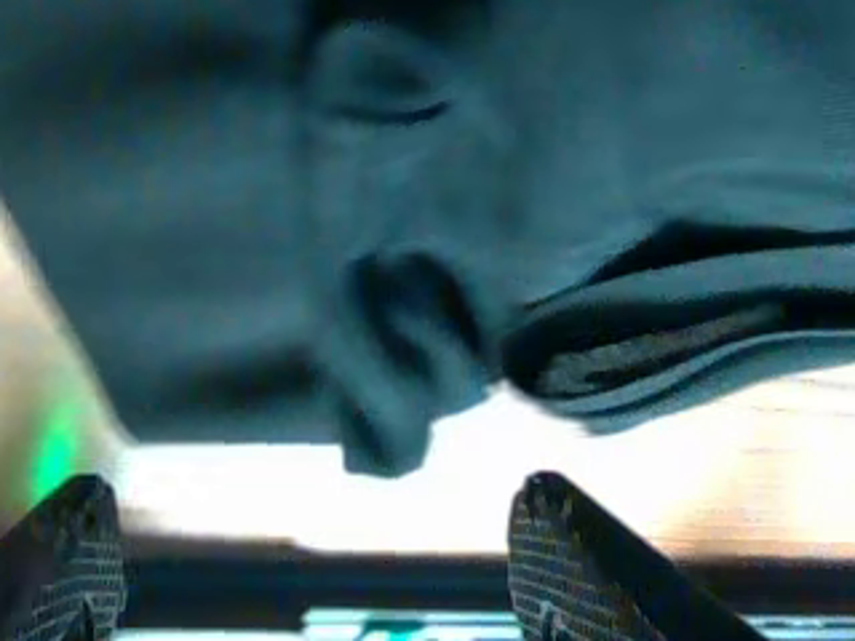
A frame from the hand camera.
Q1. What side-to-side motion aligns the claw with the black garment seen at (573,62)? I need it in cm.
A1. right 4.7 cm

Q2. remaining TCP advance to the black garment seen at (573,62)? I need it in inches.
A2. ~3.2 in

